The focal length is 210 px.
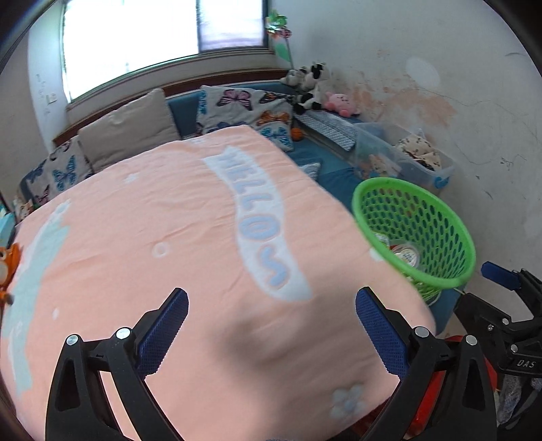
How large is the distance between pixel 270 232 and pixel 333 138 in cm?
94.1

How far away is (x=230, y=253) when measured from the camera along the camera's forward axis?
26.1 cm

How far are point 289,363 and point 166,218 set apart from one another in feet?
0.890

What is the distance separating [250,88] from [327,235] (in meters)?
1.195

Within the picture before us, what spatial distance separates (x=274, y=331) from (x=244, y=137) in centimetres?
47.3

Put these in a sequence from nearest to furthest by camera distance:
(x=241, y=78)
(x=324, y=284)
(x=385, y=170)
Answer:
(x=324, y=284)
(x=385, y=170)
(x=241, y=78)

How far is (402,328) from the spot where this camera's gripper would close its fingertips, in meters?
0.084

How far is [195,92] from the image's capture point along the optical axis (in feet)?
3.320

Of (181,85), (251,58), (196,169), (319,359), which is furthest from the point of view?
(251,58)

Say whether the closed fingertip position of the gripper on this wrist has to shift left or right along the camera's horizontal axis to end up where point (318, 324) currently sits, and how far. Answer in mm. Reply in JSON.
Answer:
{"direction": "right", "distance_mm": 50}

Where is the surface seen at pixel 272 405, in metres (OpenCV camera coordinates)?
(0.002, 0.157, 0.139)

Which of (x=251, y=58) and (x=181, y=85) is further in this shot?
(x=251, y=58)

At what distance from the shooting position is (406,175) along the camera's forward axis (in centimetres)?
64.1

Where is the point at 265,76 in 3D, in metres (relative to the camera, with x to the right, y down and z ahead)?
(-0.038, -1.219, 1.323)

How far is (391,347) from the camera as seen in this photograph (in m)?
0.066

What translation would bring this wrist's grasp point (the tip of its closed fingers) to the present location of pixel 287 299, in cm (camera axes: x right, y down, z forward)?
(1.8, 3.9, 8.7)

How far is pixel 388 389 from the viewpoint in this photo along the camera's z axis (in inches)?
5.53

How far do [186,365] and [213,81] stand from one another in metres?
1.644

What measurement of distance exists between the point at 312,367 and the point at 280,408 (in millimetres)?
51

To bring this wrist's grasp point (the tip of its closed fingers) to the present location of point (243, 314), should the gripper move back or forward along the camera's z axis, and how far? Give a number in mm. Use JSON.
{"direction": "forward", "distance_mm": 74}

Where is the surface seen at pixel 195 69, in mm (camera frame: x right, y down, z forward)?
(-663, -1429, 1356)

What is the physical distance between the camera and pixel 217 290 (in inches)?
8.82

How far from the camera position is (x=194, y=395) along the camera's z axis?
0.464 ft

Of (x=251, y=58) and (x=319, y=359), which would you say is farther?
(x=251, y=58)

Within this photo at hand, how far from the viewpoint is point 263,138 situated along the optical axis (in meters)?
0.510

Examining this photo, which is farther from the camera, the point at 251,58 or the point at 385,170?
the point at 251,58

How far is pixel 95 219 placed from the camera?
31.2cm
